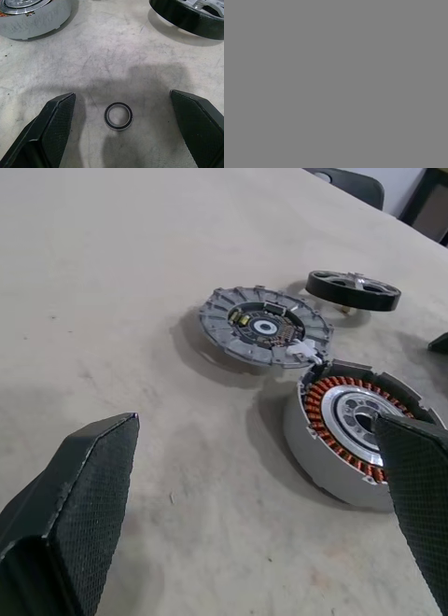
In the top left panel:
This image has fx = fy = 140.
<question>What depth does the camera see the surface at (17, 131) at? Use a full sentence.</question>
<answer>The camera sees the surface at (17, 131) at a depth of 91mm.</answer>
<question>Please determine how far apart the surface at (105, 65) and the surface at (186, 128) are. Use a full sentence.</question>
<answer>The distance separating the surface at (105, 65) and the surface at (186, 128) is roughly 74mm.</answer>
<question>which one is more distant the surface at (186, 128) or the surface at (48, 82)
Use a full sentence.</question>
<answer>Out of the surface at (186, 128) and the surface at (48, 82), the one further from the camera is the surface at (48, 82).</answer>
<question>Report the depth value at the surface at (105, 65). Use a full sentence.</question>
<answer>The camera is separated from the surface at (105, 65) by 117mm.</answer>
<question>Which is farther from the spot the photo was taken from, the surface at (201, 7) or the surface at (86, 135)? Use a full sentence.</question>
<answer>Of the two, the surface at (201, 7) and the surface at (86, 135), the farther is the surface at (201, 7).</answer>
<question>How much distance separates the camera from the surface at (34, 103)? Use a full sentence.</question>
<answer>From the look of it, the surface at (34, 103) is 102mm from the camera.</answer>
